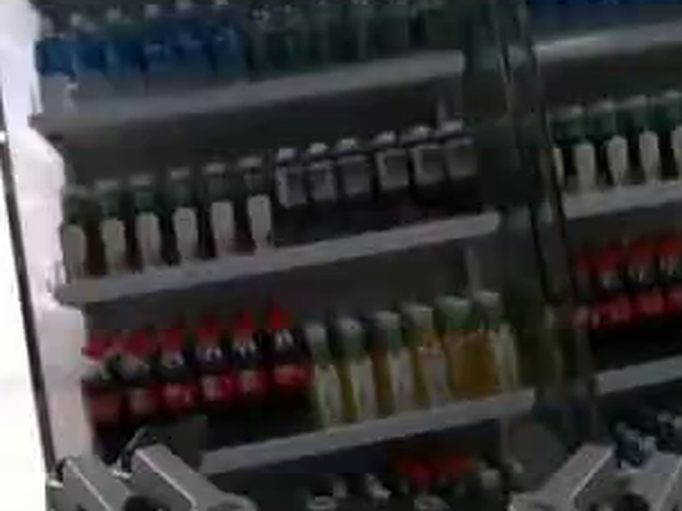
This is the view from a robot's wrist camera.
Prompt: How far is the spot at (449, 289) from me, looking through this camera?
Response: approximately 1.84 m

Prompt: What is the depth value of the spot at (415, 214)?
Response: approximately 1.57 m

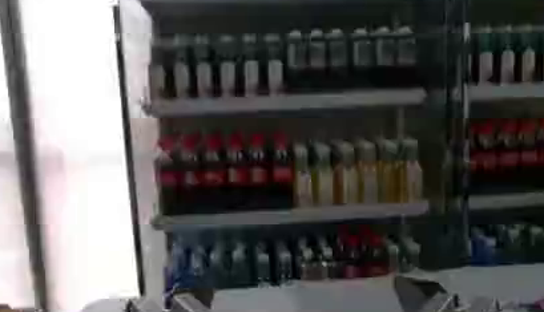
Prompt: How far is the spot at (307, 51) from me, looking through this camera?
Response: approximately 1.35 m

Prompt: What is the depth value of the spot at (149, 25)?
Response: approximately 1.39 m

